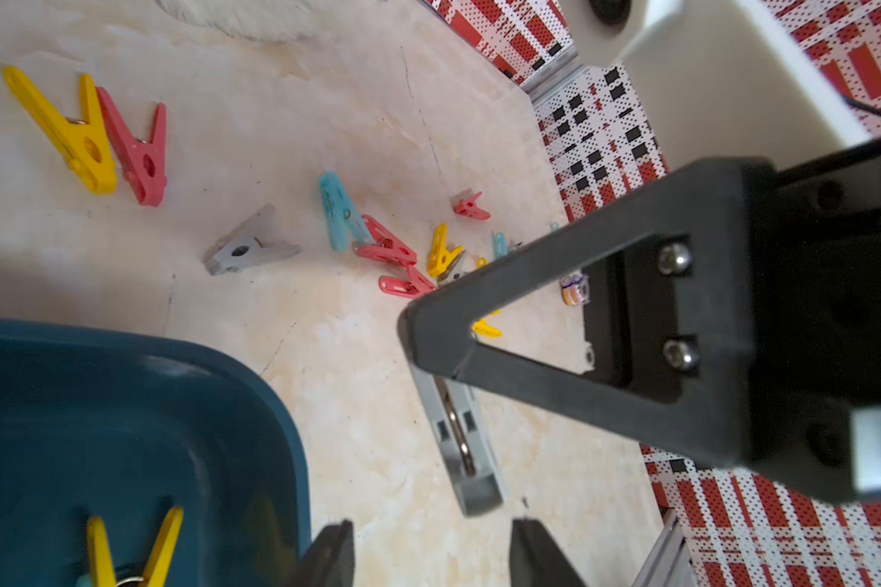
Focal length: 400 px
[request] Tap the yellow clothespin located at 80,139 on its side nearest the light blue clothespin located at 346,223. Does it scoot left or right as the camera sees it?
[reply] left
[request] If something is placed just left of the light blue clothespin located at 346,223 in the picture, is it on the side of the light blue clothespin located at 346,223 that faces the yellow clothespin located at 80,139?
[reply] yes
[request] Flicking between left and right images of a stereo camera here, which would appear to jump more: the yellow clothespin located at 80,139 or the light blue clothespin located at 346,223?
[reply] the yellow clothespin
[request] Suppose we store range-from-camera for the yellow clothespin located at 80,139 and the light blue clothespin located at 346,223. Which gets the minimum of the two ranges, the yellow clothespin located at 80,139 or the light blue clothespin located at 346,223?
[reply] the yellow clothespin
